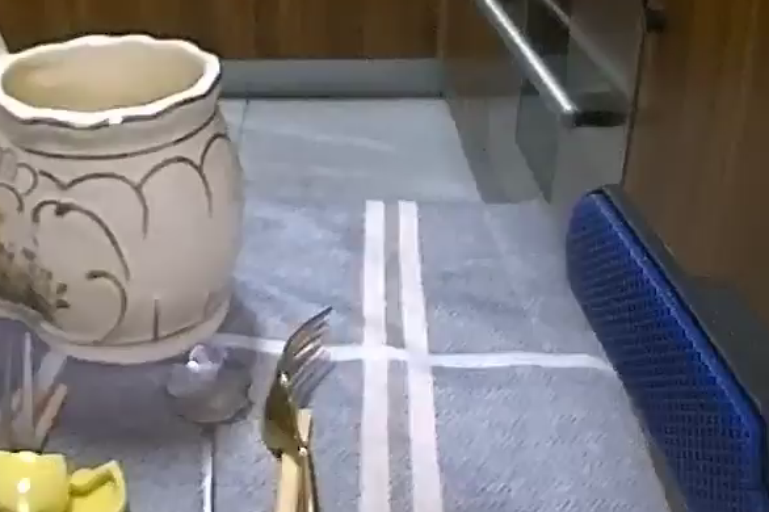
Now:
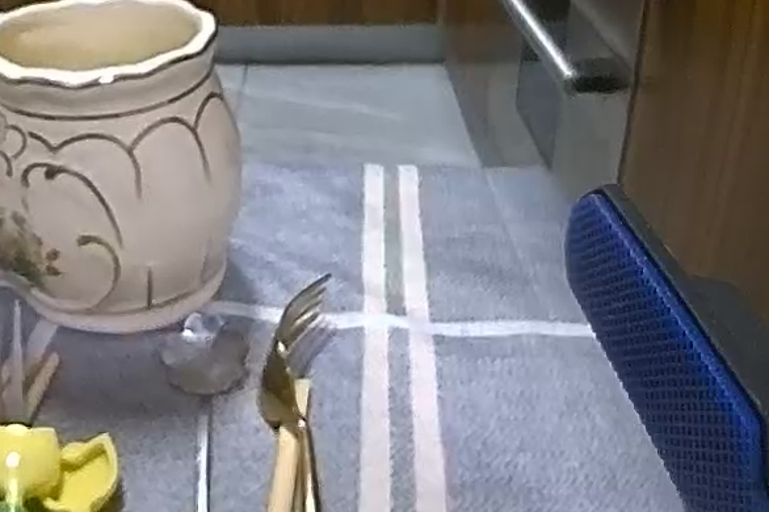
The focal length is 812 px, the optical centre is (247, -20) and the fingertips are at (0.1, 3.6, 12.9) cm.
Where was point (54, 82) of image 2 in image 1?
[64, 122]
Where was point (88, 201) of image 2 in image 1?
[97, 237]
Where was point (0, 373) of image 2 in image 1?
[10, 402]
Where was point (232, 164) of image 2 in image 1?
[235, 200]
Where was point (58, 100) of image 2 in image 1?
[68, 140]
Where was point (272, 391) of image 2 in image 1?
[274, 420]
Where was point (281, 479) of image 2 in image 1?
[283, 504]
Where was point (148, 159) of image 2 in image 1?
[155, 197]
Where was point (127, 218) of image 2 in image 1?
[134, 253]
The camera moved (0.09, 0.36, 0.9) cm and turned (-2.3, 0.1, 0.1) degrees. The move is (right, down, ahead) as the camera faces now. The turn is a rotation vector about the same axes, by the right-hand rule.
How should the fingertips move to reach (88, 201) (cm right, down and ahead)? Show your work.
Match in image 1: (97, 237)
Lens distortion: too large to triangulate
Estimated depth ~ 22.8 cm
Right of the camera ~ -4.7 cm
Down from the camera ~ 6.5 cm
From the fingertips = (right, down, depth) - fingertips = (-4.7, 6.5, 22.8) - (0.1, 3.6, 12.9) = (-4.8, 2.9, 9.9) cm
Between the fingers? no
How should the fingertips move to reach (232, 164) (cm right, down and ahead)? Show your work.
Match in image 1: (235, 200)
Lens distortion: small
Without the rotation = (235, 200) rotated by (2.3, -0.1, -0.1) degrees = (234, 165)
Disparity in x = 234 - 232 = 2 px, too small to triangulate
Estimated depth ~ 26.0 cm
Right of the camera = (x - centre x) * depth / focal length = (232 - 247) * 26.0 / 812 = -0.5 cm
Down from the camera = (y - centre y) * depth / focal length = (164 - (-20)) * 26.0 / 812 = 5.9 cm
From the fingertips = (right, down, depth) - fingertips = (-0.5, 5.9, 26.0) - (0.1, 3.6, 12.9) = (-0.6, 2.3, 13.1) cm
Between the fingers? no
